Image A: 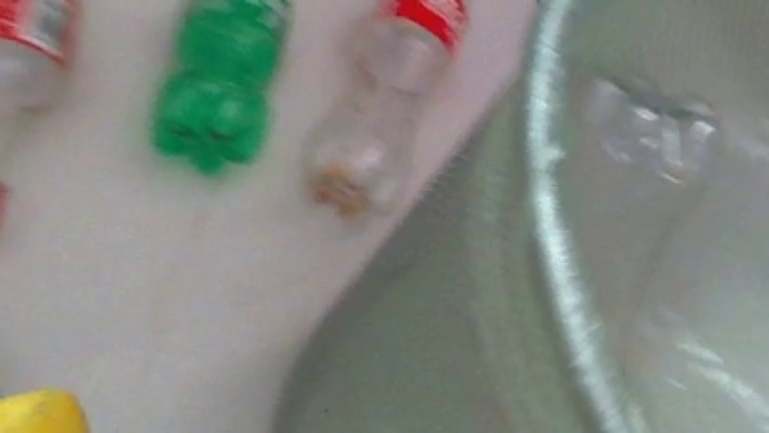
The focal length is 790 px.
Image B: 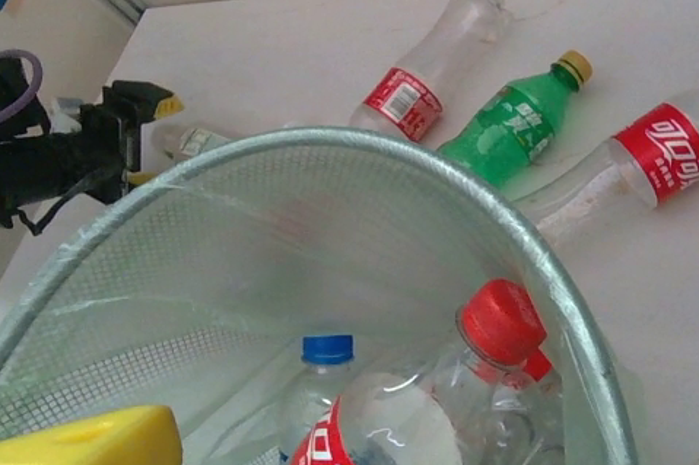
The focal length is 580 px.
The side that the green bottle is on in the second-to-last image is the left.
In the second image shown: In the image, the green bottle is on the right.
